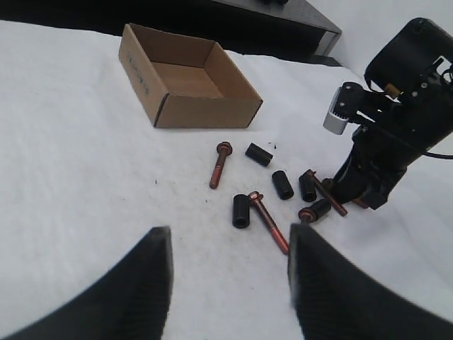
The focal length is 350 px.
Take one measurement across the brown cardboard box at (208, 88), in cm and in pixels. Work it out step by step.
Real size ≈ 18.2 cm
Opposite edges: (126, 71), (261, 100)
Apparent size = √((261 − 126)² + (100 − 71)²) = 138 px
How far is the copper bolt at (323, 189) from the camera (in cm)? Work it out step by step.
Real size ≈ 7.1 cm
Opposite edges: (307, 170), (344, 215)
Apparent size = √((344 − 307)² + (215 − 170)²) = 58 px
Depth = focal length × real size / apparent size = 350 × 7.1 / 58 = 42.8 cm
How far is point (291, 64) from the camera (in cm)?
75.4
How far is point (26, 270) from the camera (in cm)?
24.1
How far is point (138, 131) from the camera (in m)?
0.393
